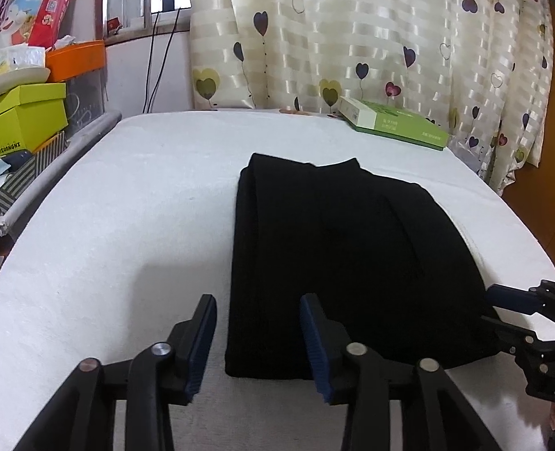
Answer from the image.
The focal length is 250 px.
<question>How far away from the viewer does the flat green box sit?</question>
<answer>44.1 cm</answer>
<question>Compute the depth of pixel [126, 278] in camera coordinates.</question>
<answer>15.3 cm</answer>
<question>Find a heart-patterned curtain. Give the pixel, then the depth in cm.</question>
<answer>[343, 27], 45.5 cm</answer>
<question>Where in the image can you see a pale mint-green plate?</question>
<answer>I can't spot any pale mint-green plate.</answer>
